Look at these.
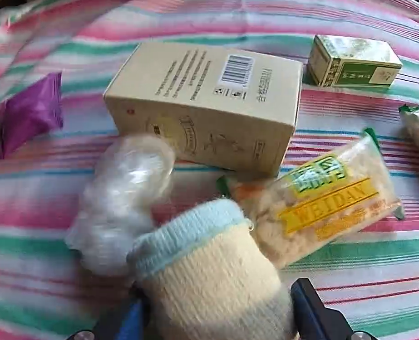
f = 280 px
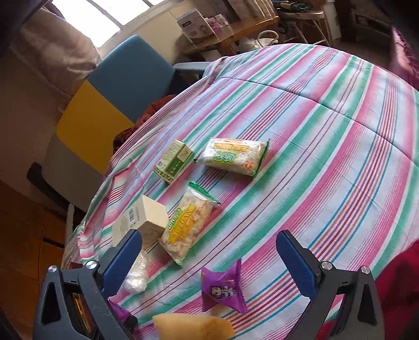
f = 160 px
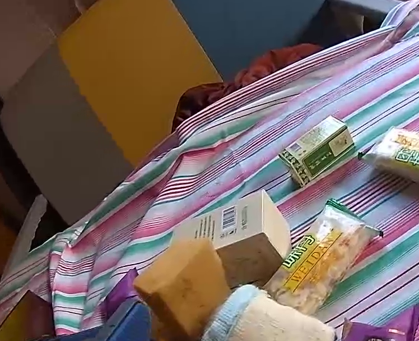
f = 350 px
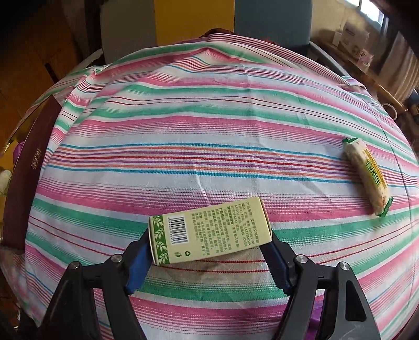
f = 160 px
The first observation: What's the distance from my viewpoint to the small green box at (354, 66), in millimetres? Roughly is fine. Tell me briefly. Depth: 173 mm.
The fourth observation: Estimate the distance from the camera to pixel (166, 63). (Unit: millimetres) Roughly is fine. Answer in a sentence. It's about 217 mm away.
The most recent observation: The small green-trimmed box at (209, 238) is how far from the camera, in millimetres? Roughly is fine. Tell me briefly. Looks like 85 mm.
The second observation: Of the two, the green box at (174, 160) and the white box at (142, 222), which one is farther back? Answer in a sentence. I'd go with the green box.
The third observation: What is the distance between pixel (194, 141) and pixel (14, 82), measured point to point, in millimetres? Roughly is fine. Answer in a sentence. It's about 1100 mm.
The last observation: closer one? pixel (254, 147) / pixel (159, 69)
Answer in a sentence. It looks like pixel (254, 147) is nearer.
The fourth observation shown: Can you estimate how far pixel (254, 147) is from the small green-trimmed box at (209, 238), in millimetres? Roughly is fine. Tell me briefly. Best guess: 98 mm.
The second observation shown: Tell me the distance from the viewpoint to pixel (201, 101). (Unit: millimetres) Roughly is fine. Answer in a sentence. I'd say 348 mm.
